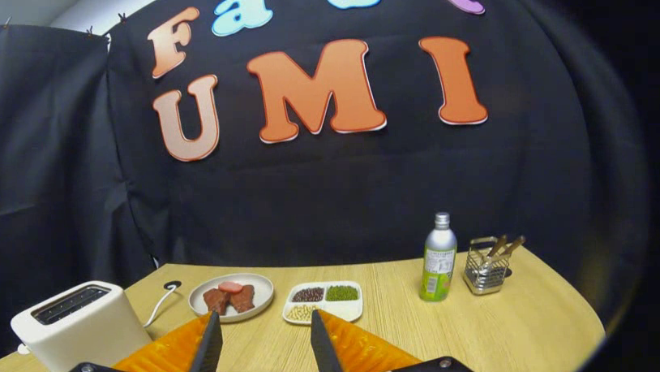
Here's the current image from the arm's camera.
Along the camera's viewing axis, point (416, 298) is 497 mm out.
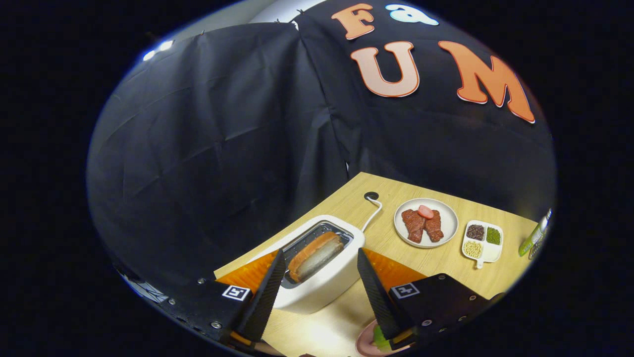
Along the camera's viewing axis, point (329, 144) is 981 mm out.
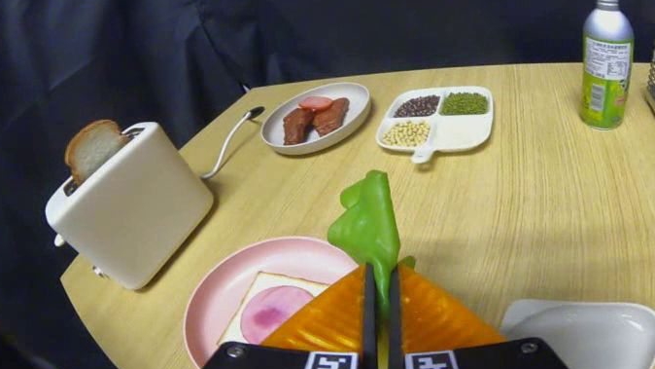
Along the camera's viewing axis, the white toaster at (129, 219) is 343 mm out.
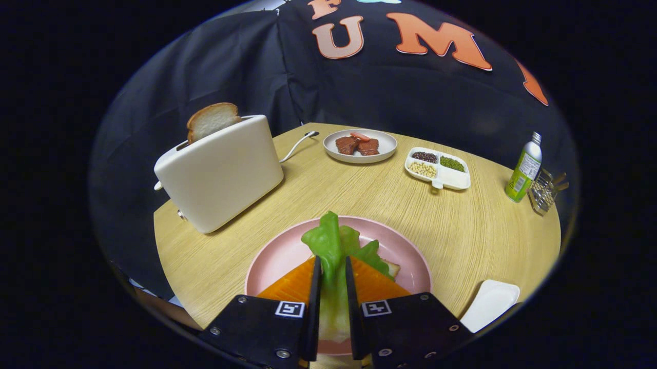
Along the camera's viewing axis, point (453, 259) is 171 mm out.
